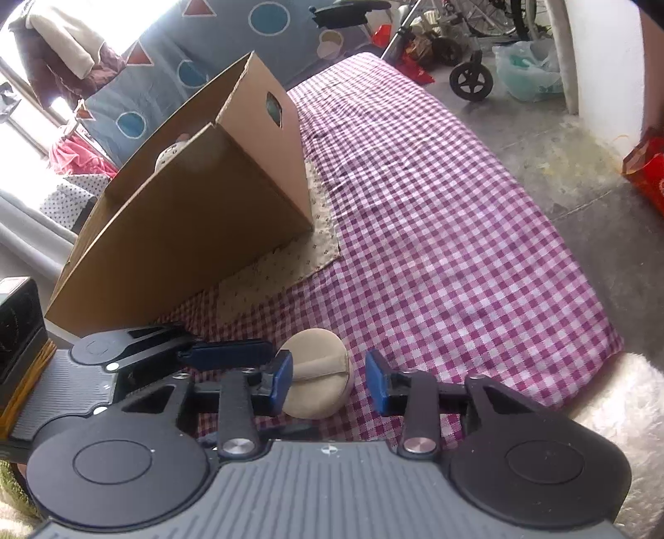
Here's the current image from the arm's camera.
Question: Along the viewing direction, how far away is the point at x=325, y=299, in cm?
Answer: Maybe 20.9cm.

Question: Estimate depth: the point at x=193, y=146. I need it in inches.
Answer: The depth is 6.6in.

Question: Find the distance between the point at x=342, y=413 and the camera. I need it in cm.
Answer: 16.4cm, roughly.

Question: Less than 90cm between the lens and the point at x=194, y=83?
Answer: No

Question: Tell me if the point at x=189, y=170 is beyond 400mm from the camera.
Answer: No

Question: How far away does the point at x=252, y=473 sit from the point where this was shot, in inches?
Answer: Maybe 1.9in.

